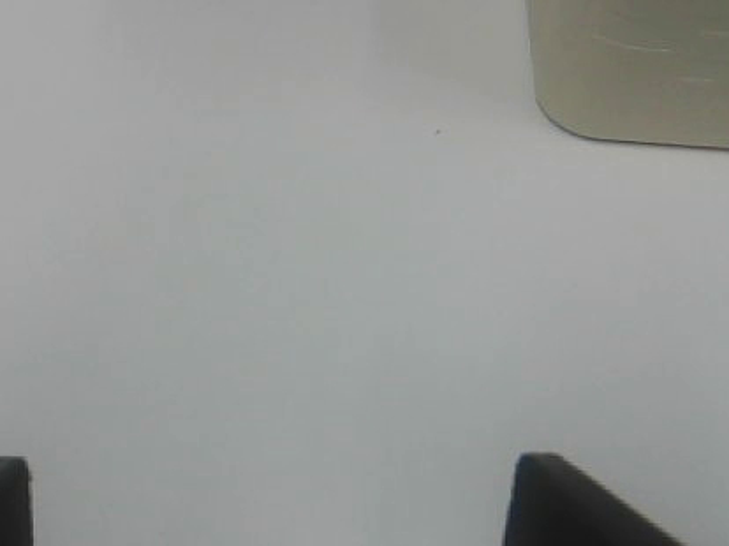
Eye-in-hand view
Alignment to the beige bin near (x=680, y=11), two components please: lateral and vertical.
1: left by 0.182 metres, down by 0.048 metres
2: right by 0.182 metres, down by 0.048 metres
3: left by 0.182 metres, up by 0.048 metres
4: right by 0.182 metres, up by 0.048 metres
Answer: 4
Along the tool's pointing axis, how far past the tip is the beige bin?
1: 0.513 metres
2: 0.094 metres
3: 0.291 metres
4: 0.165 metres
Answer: 3
